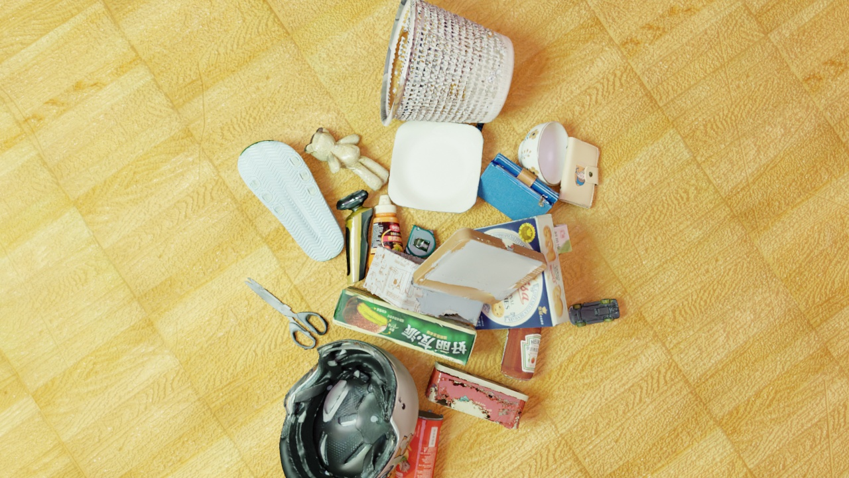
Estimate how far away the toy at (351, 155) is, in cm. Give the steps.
Opposite edges: (307, 144), (388, 178)
Physical size ≈ 15.8 cm
Size in pixels = sqrt((388 - 307)^2 + (178 - 144)^2) = 88 px
Focal length ≈ 610 px
Distance from the camera = focal length * physical size / size in pixels = 610 * 15.8 / 88 = 109.5 cm
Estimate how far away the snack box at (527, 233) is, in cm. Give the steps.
Opposite edges: (522, 218), (522, 328)
Physical size ≈ 18.7 cm
Size in pixels = 328 - 218 = 110 px
Distance from the camera = focal length * physical size / size in pixels = 610 * 18.7 / 110 = 103.7 cm
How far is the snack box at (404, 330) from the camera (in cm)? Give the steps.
Opposite edges: (336, 304), (473, 348)
Physical size ≈ 25.0 cm
Size in pixels = sqrt((473 - 336)^2 + (348 - 304)^2) = 144 px
Distance from the camera = focal length * physical size / size in pixels = 610 * 25.0 / 144 = 105.9 cm
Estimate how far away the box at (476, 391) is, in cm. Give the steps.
Opposite edges: (429, 380), (521, 412)
Physical size ≈ 17.0 cm
Size in pixels = sqrt((521 - 429)^2 + (412 - 380)^2) = 97 px
Distance from the camera = focal length * physical size / size in pixels = 610 * 17.0 / 97 = 106.9 cm
